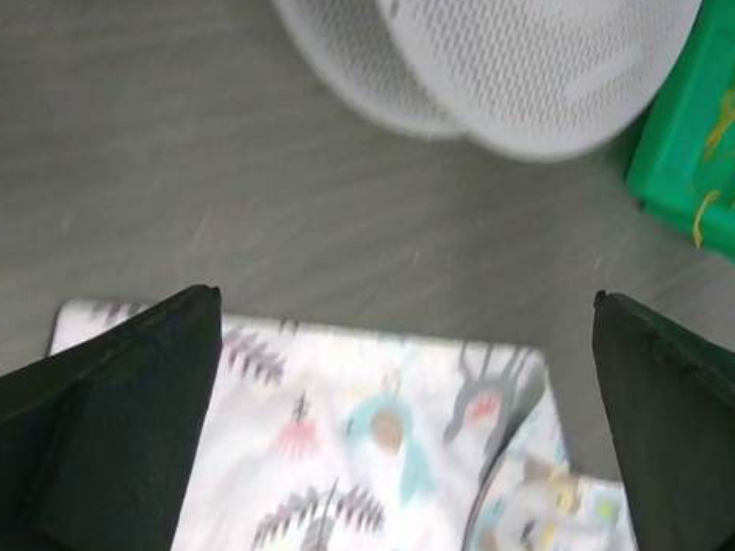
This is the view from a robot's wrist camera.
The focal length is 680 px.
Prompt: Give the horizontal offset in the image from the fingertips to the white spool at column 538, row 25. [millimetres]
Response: 47 mm right

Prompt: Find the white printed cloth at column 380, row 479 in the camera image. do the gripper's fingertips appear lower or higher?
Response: higher

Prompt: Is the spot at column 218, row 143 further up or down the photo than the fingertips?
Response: up

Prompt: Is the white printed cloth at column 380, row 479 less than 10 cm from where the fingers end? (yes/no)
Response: no

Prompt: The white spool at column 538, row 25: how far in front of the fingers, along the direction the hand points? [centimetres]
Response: 12.6 cm

